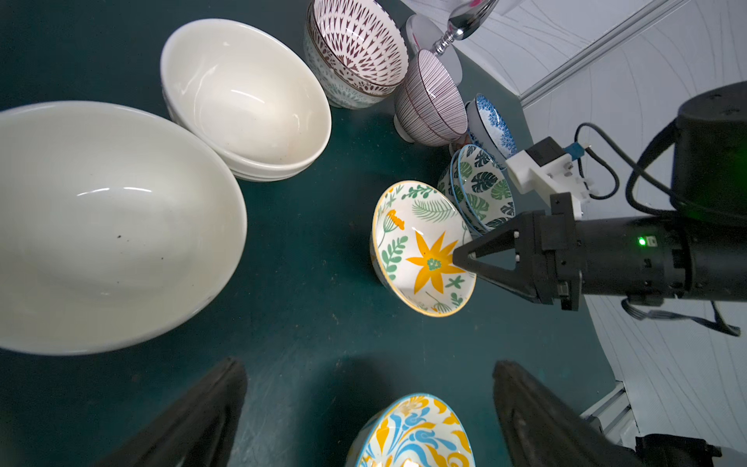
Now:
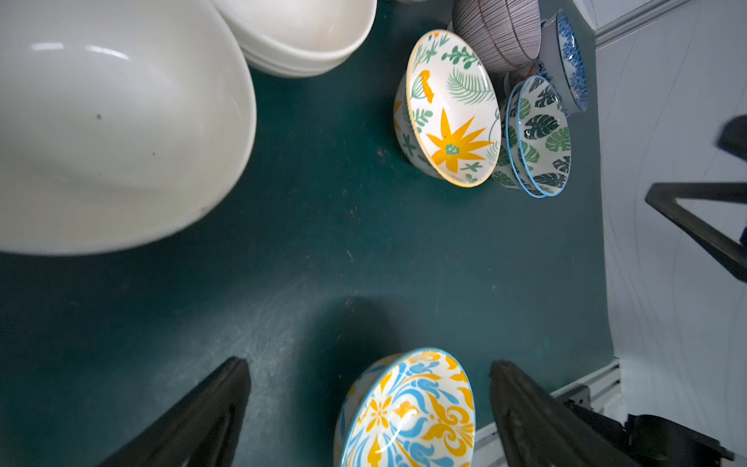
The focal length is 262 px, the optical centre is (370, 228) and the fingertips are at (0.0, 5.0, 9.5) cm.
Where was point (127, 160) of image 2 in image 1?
[139, 269]
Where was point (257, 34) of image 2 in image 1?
[243, 161]
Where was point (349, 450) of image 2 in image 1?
out of view
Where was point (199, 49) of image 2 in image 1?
[201, 179]
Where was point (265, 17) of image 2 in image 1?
[247, 145]
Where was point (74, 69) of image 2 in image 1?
[101, 206]
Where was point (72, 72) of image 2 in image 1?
[98, 208]
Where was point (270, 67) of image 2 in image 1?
[254, 178]
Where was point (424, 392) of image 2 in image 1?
[423, 445]
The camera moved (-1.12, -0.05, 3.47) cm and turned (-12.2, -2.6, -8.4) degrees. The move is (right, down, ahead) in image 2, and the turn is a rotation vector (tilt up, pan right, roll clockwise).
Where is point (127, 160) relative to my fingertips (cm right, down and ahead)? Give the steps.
Same point in image 1: (139, 269)
Lens distortion: small
With the camera's turn undone = (139, 269) rotated by (12.2, 2.6, 8.4) degrees = (159, 180)
Disparity in x = 159 - 127 = 32 px
Pixels from centre = 159 - 370 = -211 px
Depth = (focal length * move right - pixels from centre * move ahead) / disparity = (262 * (-1.12) - (-211) * 3.47) / 32 = (-293.44 - (-732.17)) / 32 = 438.73 / 32 = 13.7 cm
Right of the camera ≈ -12.8 cm
Down from the camera ≈ -3.3 cm
From the fingertips = (right, down, depth) - fingertips = (-12.8, -3.3, 13.7) - (0.0, 5.0, 9.5) = (-12.8, -8.3, 4.2) cm
Would closing now pinch that exact spot? no
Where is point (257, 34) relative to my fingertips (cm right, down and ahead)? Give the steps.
Same point in image 1: (243, 161)
Lens distortion: small, but non-square pixels can throw off triangulation
Estimated depth ≈ 12.0 cm
Right of the camera ≈ -5.2 cm
Down from the camera ≈ -8.3 cm
From the fingertips = (right, down, depth) - fingertips = (-5.2, -8.3, 12.0) - (0.0, 5.0, 9.5) = (-5.2, -13.3, 2.5) cm
Would closing now pinch that exact spot? no
